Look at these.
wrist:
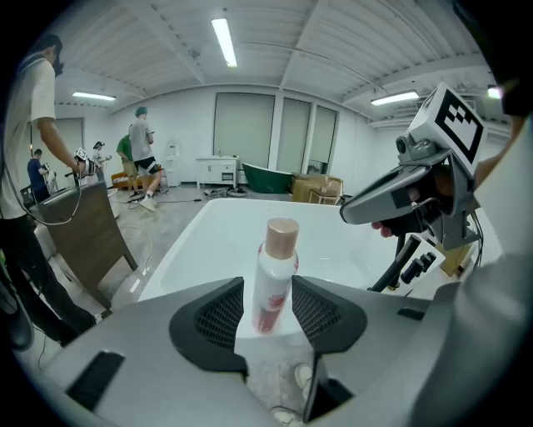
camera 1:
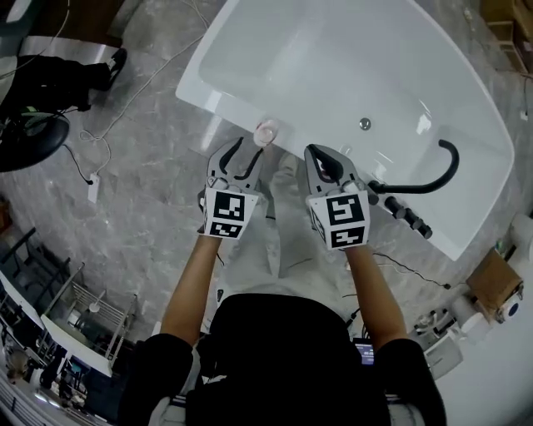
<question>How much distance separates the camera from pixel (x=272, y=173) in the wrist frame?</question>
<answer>Somewhere near 2.83 m.</answer>
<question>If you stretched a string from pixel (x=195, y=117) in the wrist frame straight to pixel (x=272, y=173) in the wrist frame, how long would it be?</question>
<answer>~2.56 m</answer>
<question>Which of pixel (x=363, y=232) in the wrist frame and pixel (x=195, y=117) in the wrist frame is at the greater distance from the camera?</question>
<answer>Pixel (x=195, y=117) in the wrist frame, by depth.</answer>
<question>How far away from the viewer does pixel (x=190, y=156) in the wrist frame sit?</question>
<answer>Roughly 2.95 m.</answer>
